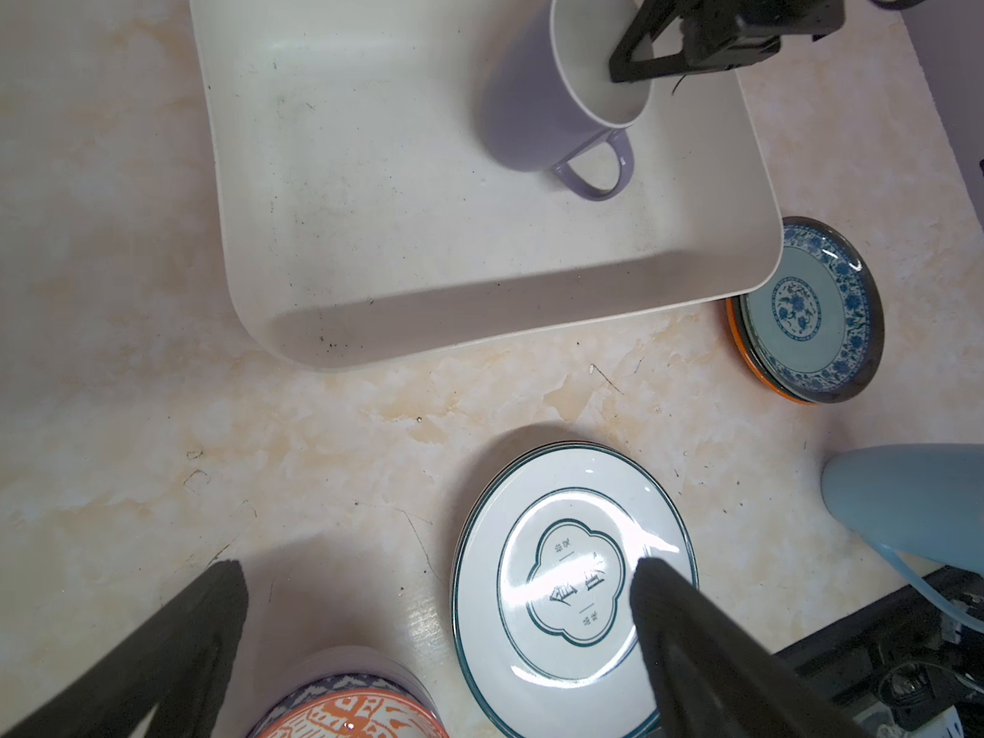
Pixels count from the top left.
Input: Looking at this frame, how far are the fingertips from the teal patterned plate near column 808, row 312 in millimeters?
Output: 438 millimetres
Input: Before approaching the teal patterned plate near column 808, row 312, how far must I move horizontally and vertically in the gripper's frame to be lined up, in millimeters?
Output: 337 millimetres right / 44 millimetres down
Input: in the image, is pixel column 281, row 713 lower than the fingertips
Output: yes
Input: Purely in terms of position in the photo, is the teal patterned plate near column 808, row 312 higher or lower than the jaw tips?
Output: higher
